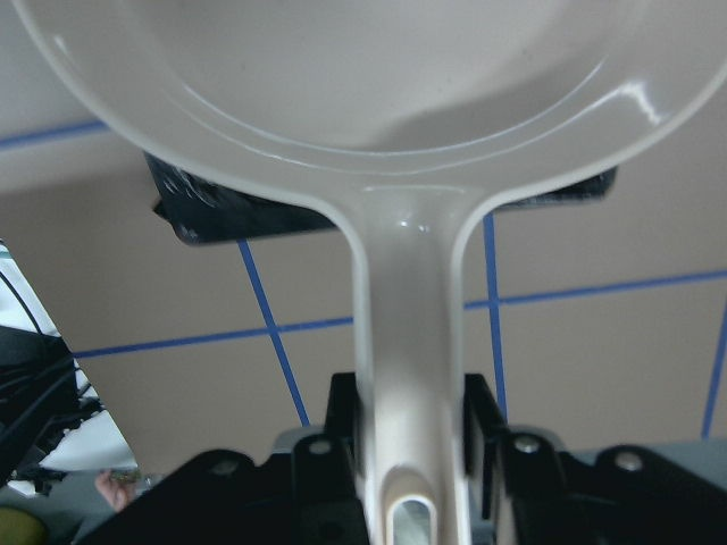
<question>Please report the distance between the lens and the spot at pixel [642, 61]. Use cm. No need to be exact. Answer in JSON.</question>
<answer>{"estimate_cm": 18}</answer>
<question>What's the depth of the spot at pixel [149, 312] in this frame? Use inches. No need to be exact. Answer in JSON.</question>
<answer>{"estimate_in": 23}</answer>
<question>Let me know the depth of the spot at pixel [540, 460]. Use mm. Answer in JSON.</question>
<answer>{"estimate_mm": 104}</answer>
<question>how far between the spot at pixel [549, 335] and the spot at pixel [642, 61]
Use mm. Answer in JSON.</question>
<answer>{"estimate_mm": 459}</answer>
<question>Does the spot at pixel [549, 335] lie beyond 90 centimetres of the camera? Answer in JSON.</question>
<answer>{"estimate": false}</answer>
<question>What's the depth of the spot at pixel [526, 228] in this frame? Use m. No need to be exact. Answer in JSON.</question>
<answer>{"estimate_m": 0.52}</answer>
